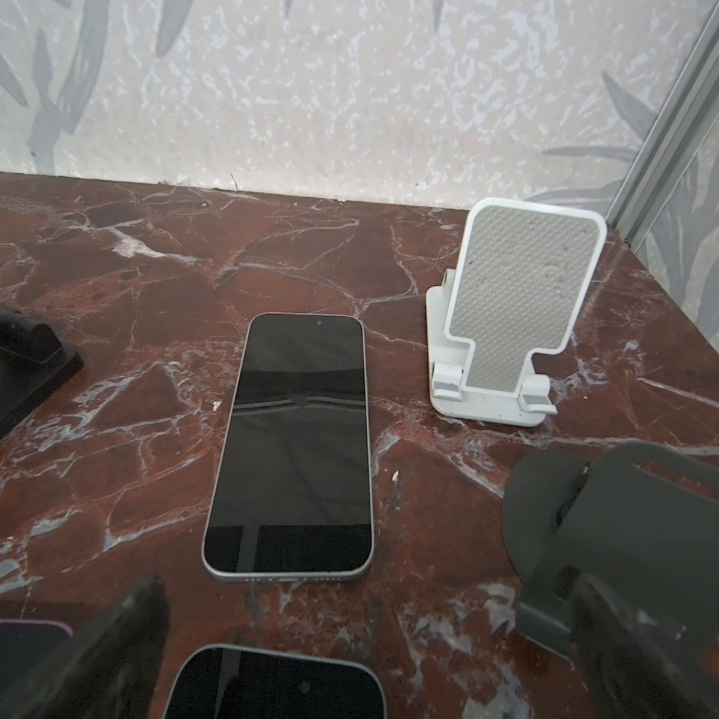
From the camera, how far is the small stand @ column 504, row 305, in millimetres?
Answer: 208 mm, roughly.
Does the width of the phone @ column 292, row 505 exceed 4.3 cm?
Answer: Yep
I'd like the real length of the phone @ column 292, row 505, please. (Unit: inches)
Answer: Estimated 5.7 in.
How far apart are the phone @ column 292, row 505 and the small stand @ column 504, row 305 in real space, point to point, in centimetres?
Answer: Around 13.8 cm.
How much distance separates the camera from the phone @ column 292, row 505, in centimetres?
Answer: Around 17.9 cm.
